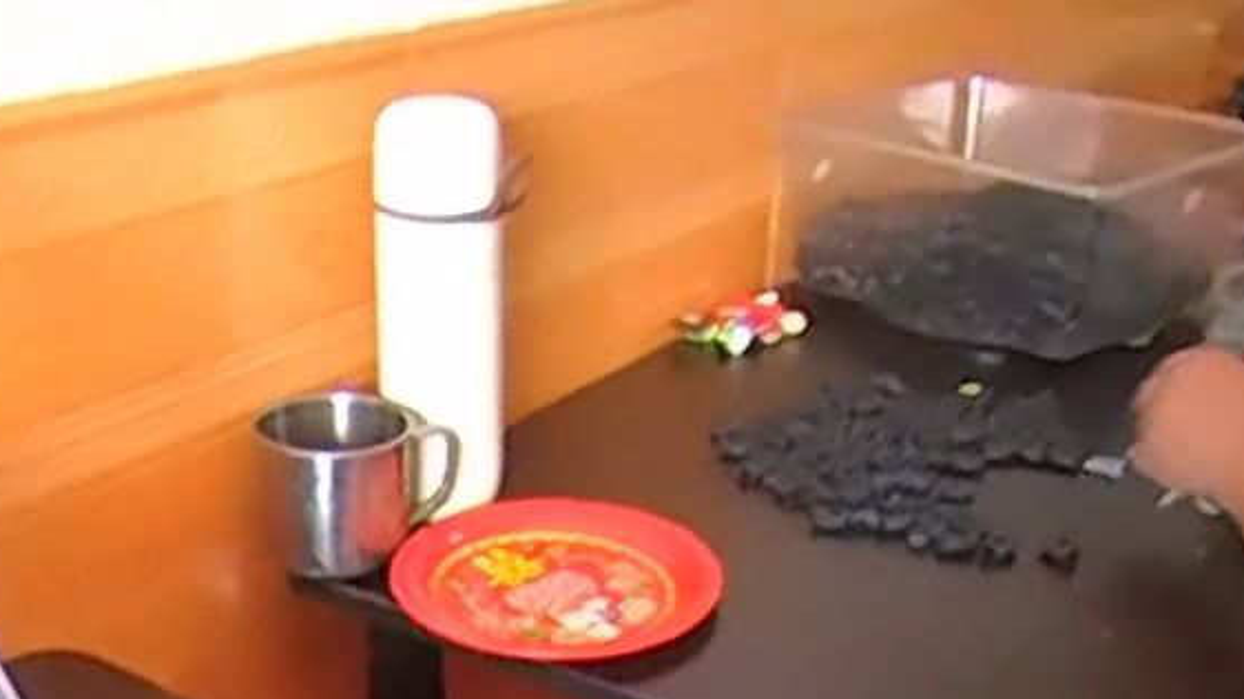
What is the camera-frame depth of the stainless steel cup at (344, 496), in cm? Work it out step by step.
Edges: (259, 479), (456, 479)
Real size parallel to the image plane: about 10.7 cm
Size in pixels = 456 - 259 = 197 px
Focal length: about 1640 px
Distance from the camera = focal length * real size / size in pixels = 1640 * 10.7 / 197 = 89.1 cm
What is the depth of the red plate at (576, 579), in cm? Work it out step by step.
Edges: (387, 579), (724, 579)
Real size parallel to the image plane: about 18.2 cm
Size in pixels = 724 - 387 = 337 px
Distance from the camera = focal length * real size / size in pixels = 1640 * 18.2 / 337 = 88.6 cm
